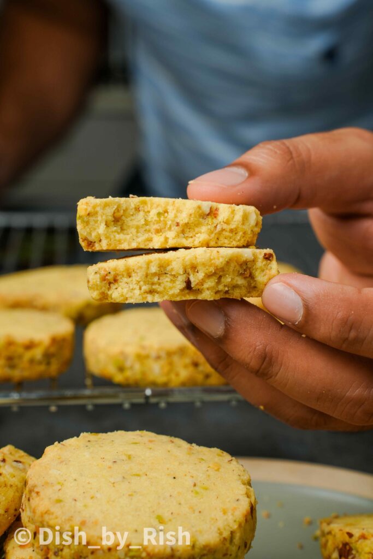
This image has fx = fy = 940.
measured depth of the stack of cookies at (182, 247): 25 cm
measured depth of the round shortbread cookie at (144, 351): 34 cm
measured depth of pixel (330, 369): 27 cm
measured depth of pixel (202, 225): 25 cm
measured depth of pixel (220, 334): 26 cm
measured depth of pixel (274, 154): 28 cm
